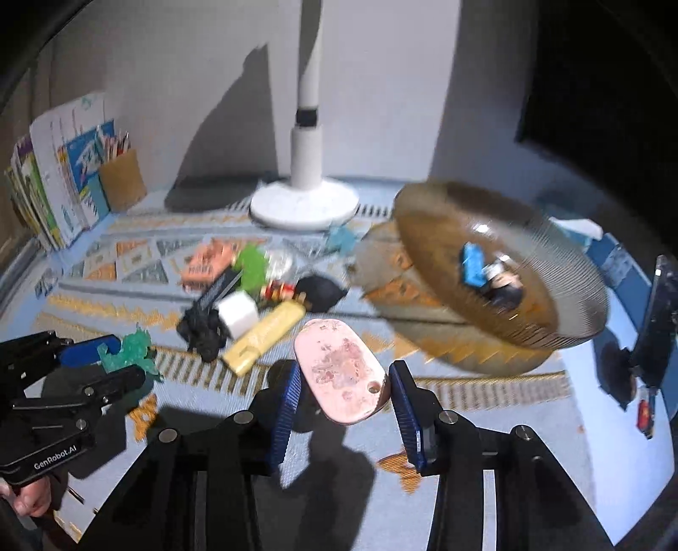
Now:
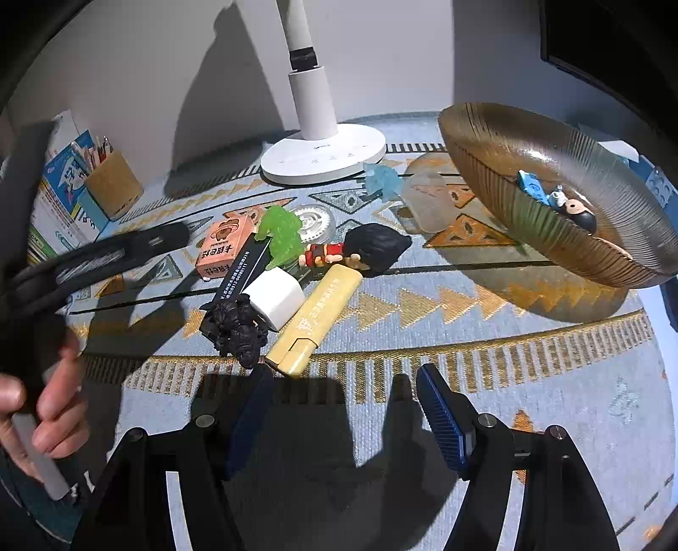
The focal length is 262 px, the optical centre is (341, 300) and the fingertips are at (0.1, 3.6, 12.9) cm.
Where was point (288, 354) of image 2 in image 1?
[238, 357]
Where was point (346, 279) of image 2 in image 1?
[291, 314]
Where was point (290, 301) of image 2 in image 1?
[247, 319]
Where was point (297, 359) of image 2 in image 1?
[244, 362]
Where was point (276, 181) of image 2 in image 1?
[260, 219]
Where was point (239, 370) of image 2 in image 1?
[199, 363]
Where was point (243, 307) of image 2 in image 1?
[212, 317]
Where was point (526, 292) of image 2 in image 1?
[439, 345]
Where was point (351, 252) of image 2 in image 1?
[299, 293]
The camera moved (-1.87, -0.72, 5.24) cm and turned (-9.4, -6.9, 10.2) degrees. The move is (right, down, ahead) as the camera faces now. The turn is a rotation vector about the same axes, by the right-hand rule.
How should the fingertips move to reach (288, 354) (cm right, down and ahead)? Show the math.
Match in image 1: (238, 357)
Lens distortion: too large to triangulate
Depth ≈ 14.2 cm
Right of the camera = (x − centre x) × depth / focal length = (288 − 341) × 14.2 / 262 = -2.9 cm
Down from the camera = (y − centre y) × depth / focal length = (354 − 300) × 14.2 / 262 = 2.9 cm
From the fingertips = (right, down, depth) − fingertips = (-2.9, 2.9, 14.2) − (0.1, 3.6, 12.9) = (-3.0, -0.7, 1.3) cm
Between the fingers? maybe
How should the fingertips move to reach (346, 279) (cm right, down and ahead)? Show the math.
Match in image 1: (291, 314)
Lens distortion: small
Without the rotation = (291, 314) rotated by (9.4, 6.9, -10.2) degrees = (322, 277)
Shift in x = 322 − 346 = -24 px
Pixels from centre = 322 − 341 = -19 px
Depth = (focal length × move right − pixels from centre × move ahead) / shift = (262 × (-1.87) − (-19) × 5.24) / (-24) = (-489.94 − (-99.56)) / (-24) = -390.38 / (-24) = 16.3 cm
Right of the camera = (x − centre x) × depth / focal length = (346 − 341) × 16.3 / 262 = 0.3 cm
Down from the camera = (y − centre y) × depth / focal length = (279 − 300) × 16.3 / 262 = -1.3 cm
From the fingertips = (right, down, depth) − fingertips = (0.3, -1.3, 16.3) − (0.1, 3.6, 12.9) = (0.2, -4.9, 3.4) cm
Between the fingers? no
